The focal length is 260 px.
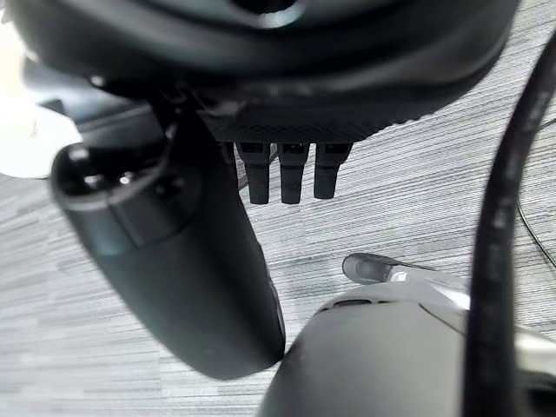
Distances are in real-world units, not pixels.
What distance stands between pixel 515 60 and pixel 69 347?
158.3cm

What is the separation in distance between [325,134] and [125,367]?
1.059 meters

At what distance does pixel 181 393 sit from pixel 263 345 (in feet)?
2.839

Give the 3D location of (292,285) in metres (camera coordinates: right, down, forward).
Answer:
(0.038, 0.175, 0.674)

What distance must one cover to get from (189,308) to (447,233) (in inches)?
25.04

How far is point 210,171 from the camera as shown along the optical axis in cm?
6.3

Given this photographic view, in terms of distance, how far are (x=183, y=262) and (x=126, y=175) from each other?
23 mm

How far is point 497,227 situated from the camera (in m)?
0.065

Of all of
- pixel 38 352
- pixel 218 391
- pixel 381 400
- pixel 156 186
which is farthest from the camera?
pixel 38 352

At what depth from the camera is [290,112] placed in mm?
63

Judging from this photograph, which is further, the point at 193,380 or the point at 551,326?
the point at 193,380

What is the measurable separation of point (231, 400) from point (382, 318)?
0.770 meters

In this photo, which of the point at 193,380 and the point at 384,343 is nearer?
the point at 384,343

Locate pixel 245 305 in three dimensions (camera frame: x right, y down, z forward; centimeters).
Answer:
(-1.0, 2.7, 8.1)

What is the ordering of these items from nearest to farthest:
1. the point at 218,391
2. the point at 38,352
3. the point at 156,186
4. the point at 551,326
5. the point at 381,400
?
the point at 156,186 < the point at 381,400 < the point at 551,326 < the point at 218,391 < the point at 38,352

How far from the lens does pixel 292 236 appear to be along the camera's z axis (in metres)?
0.694

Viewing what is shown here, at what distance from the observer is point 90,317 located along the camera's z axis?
94.6 cm

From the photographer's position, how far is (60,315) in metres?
1.014

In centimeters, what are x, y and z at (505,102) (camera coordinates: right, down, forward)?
(49.0, -24.7, 56.1)

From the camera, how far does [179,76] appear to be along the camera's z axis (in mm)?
52

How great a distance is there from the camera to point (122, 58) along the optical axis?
4.9cm

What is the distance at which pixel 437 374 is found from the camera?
0.083 meters

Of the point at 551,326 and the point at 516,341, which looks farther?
the point at 551,326
